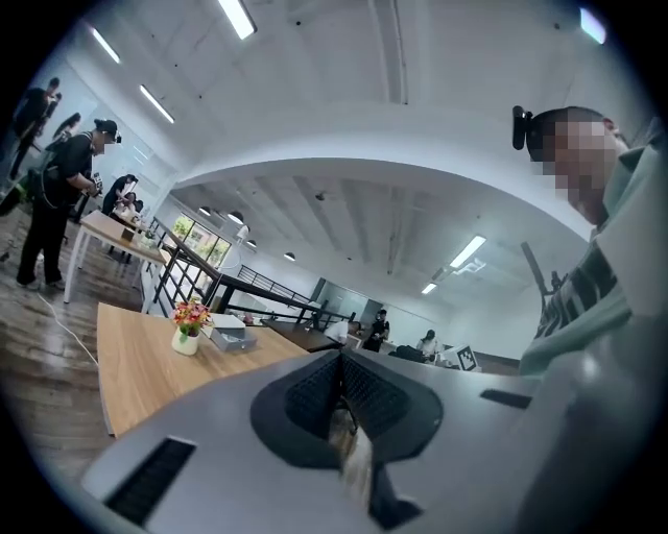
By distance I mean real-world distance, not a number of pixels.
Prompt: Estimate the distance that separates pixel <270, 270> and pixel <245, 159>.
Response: 20.5 feet

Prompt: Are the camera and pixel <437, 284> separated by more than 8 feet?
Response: yes

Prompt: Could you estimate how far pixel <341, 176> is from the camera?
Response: 4.0 feet

